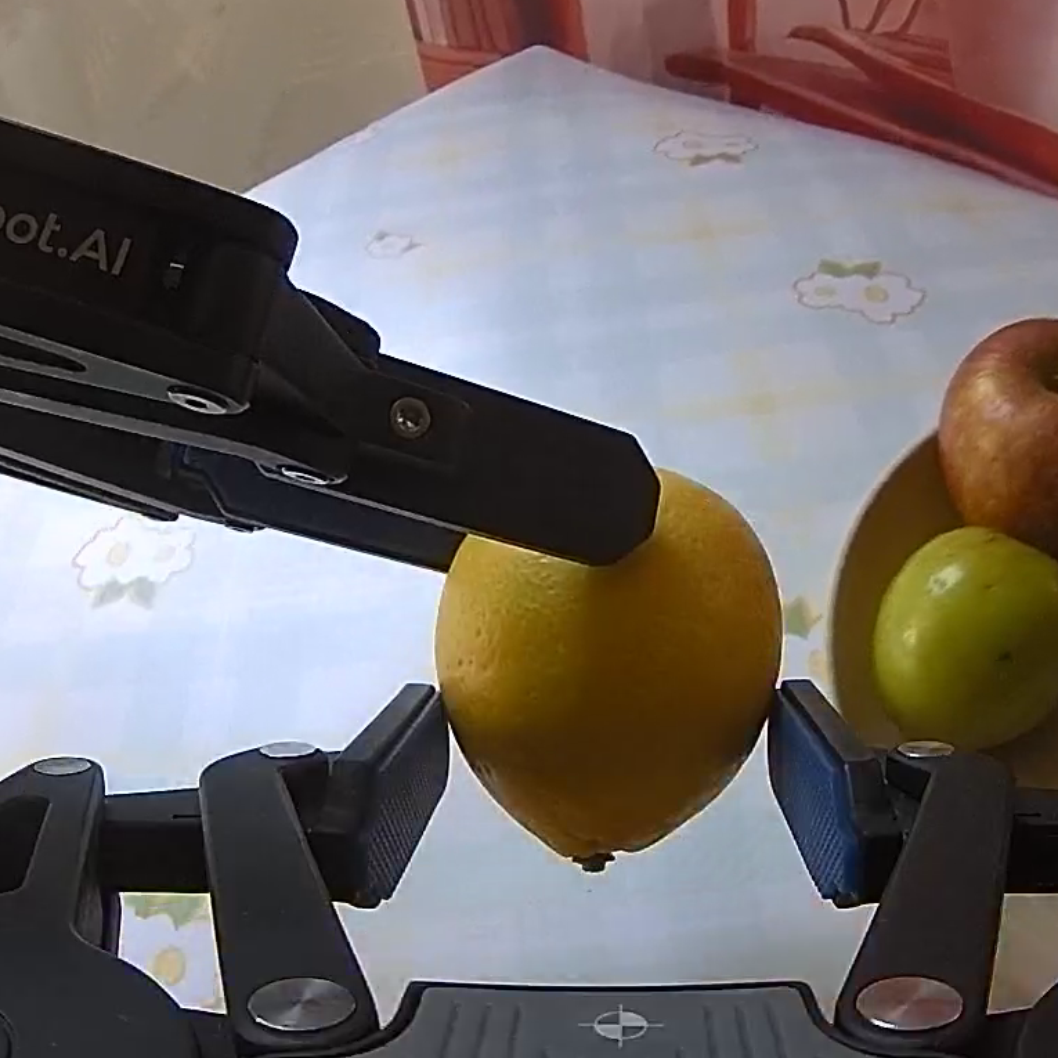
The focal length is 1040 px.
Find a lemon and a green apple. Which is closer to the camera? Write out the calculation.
Lemon: pixel (605, 700), depth ≈ 12.3 cm
Green apple: pixel (982, 618), depth ≈ 19.3 cm
Comparison: 12.3 < 19.3
Closer to the camera: lemon
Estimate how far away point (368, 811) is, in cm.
9.7
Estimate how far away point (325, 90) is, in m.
0.963
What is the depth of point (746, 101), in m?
0.622
